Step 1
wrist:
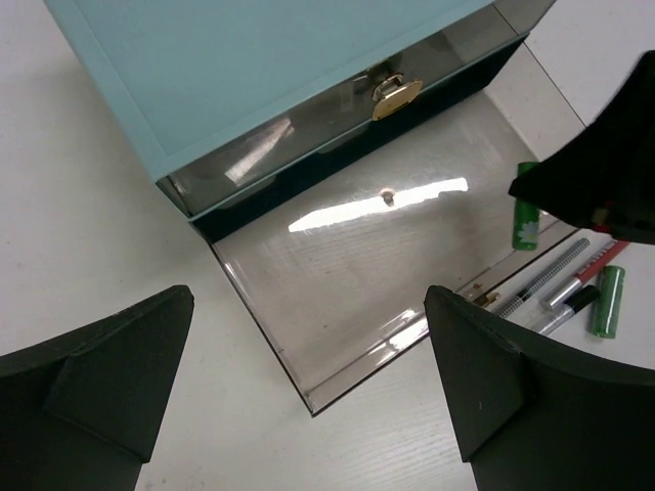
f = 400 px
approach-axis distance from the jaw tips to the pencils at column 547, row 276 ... 138 millimetres
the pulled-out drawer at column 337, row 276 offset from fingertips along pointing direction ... 132 millimetres
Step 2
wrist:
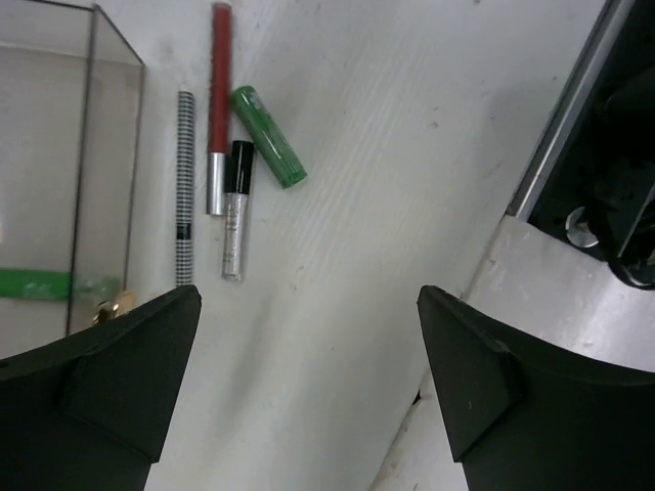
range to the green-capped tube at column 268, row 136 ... 252 millimetres
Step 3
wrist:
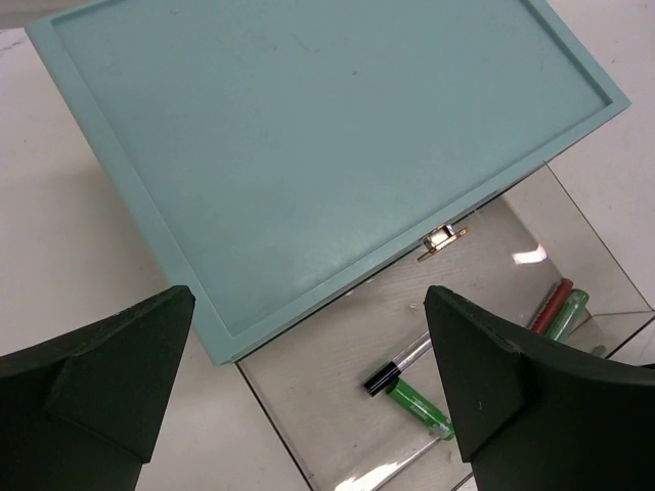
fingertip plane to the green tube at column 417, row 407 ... 31 millimetres
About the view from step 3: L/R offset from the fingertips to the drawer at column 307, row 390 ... 14 millimetres left
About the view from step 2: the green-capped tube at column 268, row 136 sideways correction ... 32 millimetres left
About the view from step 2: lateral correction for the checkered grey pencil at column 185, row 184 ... left
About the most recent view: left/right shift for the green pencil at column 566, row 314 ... 239 millimetres right
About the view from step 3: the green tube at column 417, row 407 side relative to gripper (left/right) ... right
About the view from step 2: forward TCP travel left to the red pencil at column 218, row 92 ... 155 millimetres
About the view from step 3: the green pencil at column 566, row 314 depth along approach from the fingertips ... 115 millimetres
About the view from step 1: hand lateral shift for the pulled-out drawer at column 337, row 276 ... 13 millimetres right
